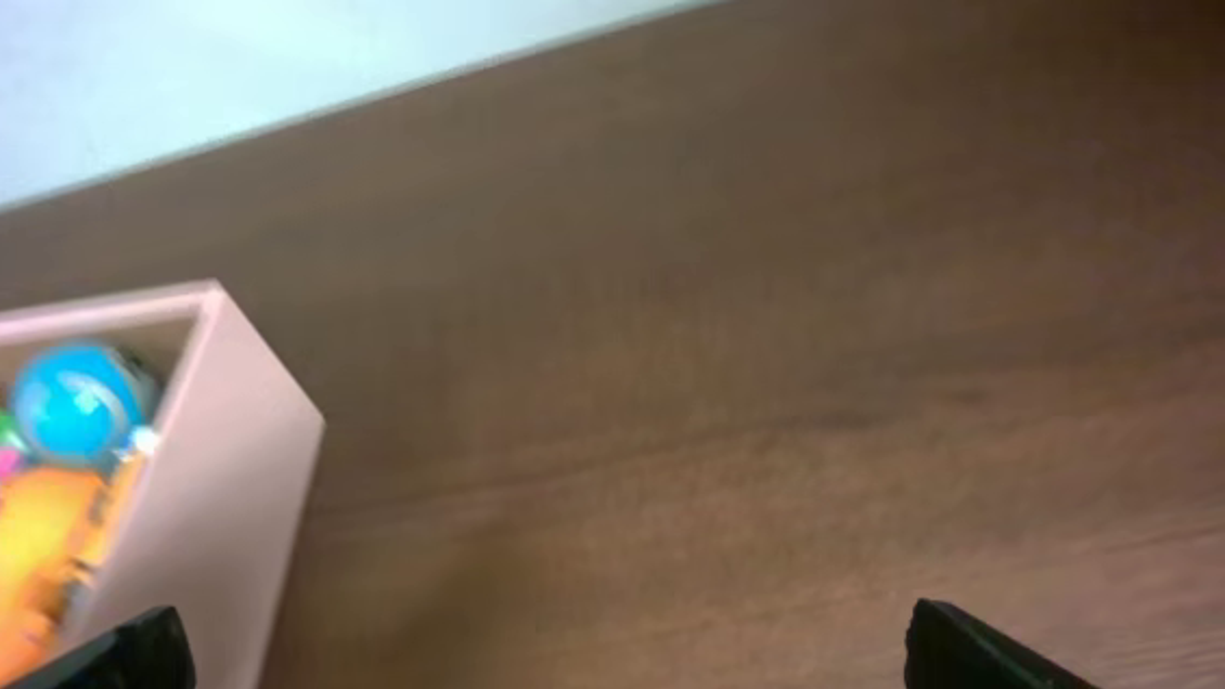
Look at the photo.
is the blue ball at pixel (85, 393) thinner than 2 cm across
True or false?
false
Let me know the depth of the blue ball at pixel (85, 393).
about 30.0 cm
